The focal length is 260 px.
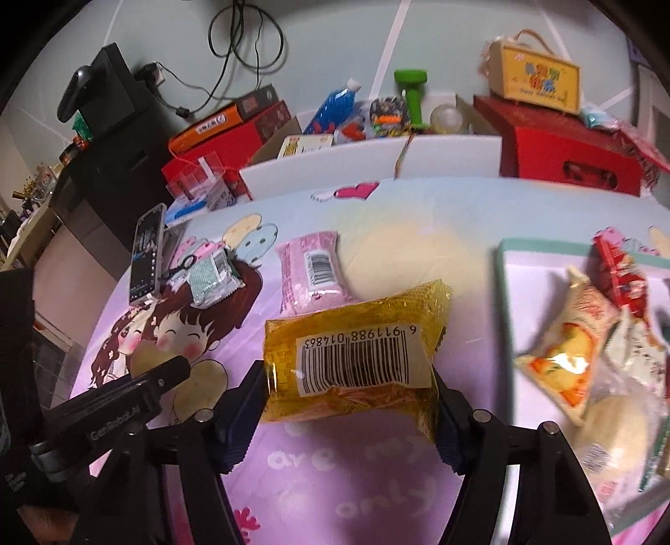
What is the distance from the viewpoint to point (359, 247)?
0.242 meters

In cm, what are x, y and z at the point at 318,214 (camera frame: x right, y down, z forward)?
(-2.5, -9.4, 29.0)

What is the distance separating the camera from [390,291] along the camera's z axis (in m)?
0.205

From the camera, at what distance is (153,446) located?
57 mm

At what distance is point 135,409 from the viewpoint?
8.6 cm

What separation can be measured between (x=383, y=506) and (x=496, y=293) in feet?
0.569

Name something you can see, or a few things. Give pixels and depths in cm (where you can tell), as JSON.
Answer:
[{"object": "yellow packet", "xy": [356, 356], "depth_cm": 9.6}, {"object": "tray", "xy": [509, 302]}]

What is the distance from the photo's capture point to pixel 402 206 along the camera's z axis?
0.862 ft

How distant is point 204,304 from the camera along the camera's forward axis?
0.794ft

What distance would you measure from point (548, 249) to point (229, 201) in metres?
0.582

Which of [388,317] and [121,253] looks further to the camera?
[121,253]

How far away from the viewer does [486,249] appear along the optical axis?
8.03 inches

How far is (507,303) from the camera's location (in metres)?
0.147

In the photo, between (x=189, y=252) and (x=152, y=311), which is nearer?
(x=152, y=311)

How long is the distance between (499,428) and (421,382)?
3.4cm

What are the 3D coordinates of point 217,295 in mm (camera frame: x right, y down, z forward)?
(-126, 0, 245)

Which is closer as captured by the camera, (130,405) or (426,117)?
(130,405)

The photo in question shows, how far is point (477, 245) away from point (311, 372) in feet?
0.628
